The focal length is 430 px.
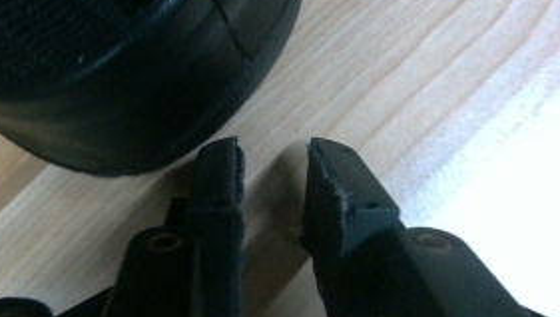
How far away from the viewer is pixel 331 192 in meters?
0.08

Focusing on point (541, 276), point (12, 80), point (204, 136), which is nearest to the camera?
point (12, 80)

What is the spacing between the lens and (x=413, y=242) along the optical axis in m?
0.07

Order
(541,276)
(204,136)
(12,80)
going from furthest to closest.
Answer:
1. (541,276)
2. (204,136)
3. (12,80)

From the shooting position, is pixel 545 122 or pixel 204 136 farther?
pixel 545 122

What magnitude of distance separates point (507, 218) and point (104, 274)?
103 millimetres

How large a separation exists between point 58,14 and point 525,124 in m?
0.11

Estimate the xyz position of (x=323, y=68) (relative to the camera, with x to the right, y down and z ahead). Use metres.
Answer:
(0.012, -0.024, 0.120)

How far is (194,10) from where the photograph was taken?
68mm

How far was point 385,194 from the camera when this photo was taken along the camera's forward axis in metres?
0.08

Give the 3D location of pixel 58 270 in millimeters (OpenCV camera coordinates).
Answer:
(-60, 30, 111)

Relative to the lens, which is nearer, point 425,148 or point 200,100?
point 200,100

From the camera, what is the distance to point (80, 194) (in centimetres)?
11.5

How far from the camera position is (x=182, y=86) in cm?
7.6

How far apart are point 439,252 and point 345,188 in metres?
0.02

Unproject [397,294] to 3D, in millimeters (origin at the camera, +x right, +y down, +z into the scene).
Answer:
(18, 21, 69)

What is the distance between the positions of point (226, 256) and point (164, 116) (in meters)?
0.03

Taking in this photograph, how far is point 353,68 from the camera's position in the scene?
4.71 inches

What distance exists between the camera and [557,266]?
10.9 centimetres

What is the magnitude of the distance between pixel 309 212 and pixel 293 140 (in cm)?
3.0

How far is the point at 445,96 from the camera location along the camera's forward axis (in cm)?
11.8

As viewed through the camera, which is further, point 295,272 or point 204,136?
point 295,272

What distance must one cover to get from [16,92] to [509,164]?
0.11 metres
